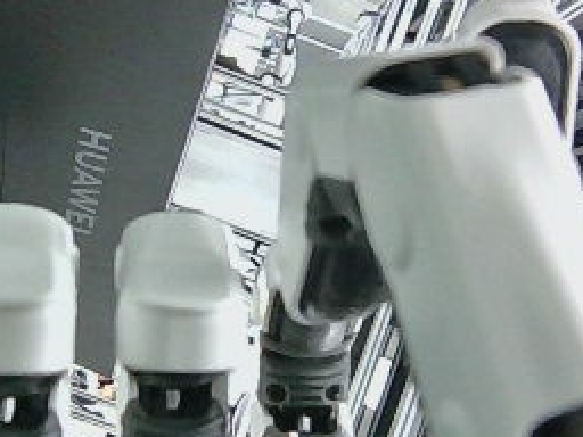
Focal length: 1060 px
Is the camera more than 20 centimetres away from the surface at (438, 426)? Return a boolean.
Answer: false
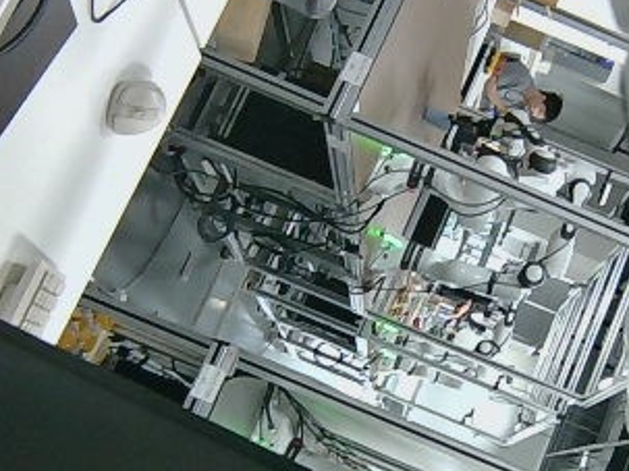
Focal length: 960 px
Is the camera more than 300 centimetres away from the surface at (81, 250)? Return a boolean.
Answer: false
